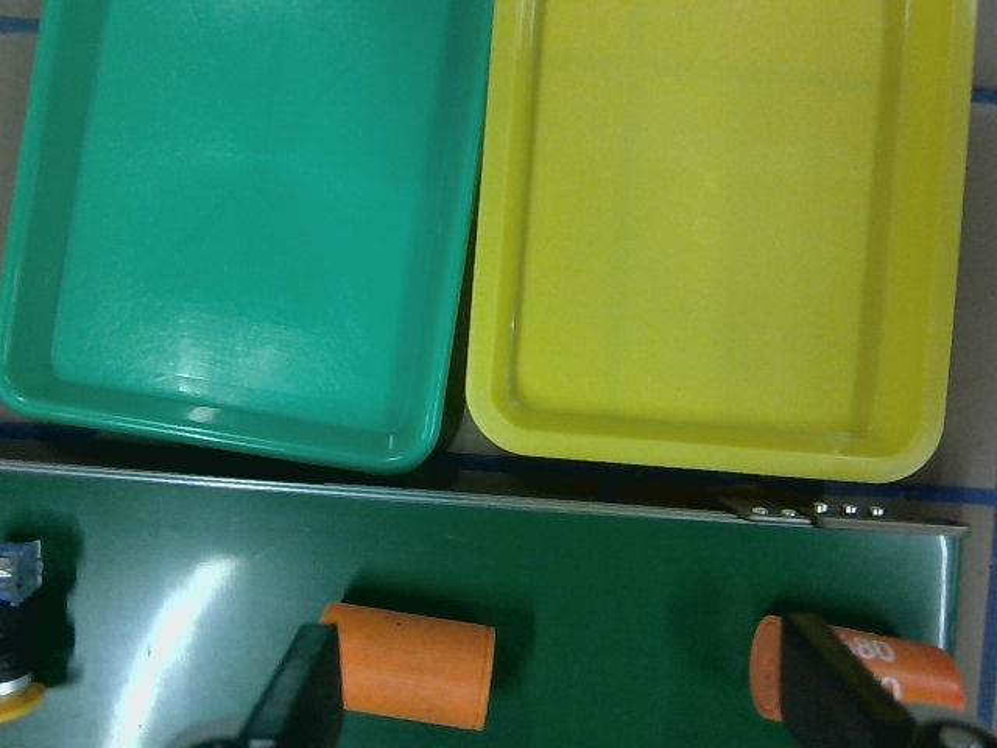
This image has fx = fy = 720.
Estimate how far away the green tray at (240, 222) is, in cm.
39.7
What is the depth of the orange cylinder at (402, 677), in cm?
31.2
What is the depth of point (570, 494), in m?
0.426
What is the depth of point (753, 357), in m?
0.422
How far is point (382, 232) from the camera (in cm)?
42.1
